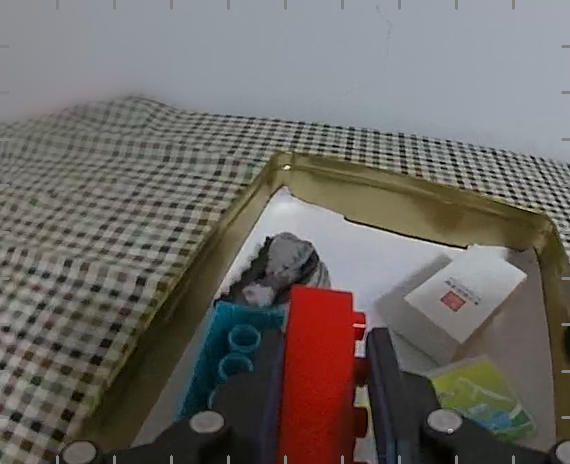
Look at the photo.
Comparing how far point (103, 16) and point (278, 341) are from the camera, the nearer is point (278, 341).
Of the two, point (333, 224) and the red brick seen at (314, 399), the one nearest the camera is the red brick seen at (314, 399).
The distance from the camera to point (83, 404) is 17.5 cm.
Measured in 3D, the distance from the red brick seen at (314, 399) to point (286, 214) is 18.5 cm.
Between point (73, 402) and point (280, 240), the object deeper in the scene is point (280, 240).
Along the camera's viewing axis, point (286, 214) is 28.0 cm out.
